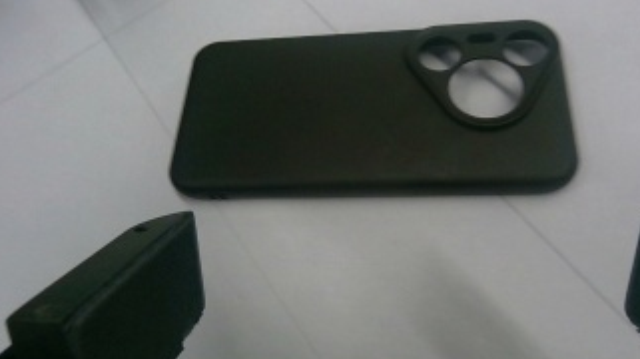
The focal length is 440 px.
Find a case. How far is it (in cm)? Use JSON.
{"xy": [349, 116], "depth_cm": 17.9}
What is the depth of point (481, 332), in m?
0.153
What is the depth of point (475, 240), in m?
0.165
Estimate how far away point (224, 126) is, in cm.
18.4
